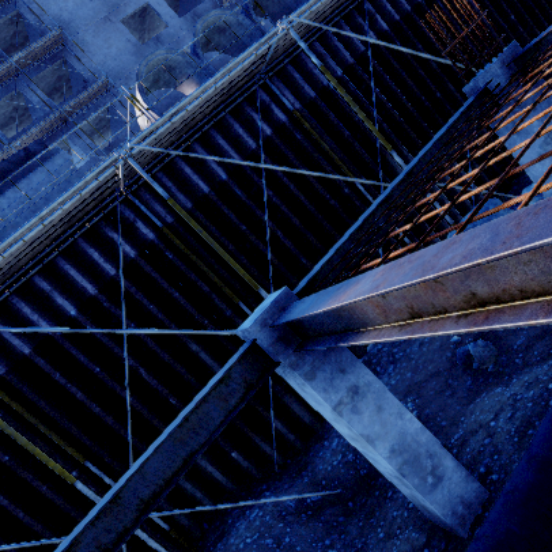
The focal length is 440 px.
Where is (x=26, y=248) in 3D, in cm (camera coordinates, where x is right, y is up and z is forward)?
(-399, 39, 728)

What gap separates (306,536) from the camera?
649cm

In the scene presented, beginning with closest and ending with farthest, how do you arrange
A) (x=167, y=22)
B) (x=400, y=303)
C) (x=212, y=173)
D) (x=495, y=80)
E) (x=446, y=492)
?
(x=400, y=303), (x=446, y=492), (x=495, y=80), (x=212, y=173), (x=167, y=22)

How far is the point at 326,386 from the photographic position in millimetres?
4477

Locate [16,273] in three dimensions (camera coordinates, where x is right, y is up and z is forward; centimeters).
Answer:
(-442, -3, 771)

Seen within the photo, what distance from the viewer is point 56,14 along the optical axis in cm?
3390

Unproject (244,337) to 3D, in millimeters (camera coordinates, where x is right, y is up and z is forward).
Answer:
(-350, -718, 4826)

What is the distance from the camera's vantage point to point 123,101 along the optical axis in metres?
34.1

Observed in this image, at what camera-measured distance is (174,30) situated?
36.6 m

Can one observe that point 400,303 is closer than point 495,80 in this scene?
Yes

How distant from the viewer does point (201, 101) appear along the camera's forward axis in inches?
336

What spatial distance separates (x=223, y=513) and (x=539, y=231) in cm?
807

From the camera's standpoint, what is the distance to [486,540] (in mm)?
3622

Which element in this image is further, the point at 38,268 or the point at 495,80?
the point at 38,268

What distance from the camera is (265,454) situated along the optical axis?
8499 mm

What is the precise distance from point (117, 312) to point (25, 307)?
1.49 m

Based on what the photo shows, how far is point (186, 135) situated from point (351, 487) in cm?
740

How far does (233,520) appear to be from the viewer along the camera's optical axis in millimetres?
7546

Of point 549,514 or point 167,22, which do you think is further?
point 167,22

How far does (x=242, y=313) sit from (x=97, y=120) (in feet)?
104

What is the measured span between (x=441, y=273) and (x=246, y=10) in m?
11.2

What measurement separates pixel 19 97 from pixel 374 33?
30846mm

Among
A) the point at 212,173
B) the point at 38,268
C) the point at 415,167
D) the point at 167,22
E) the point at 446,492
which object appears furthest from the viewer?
the point at 167,22
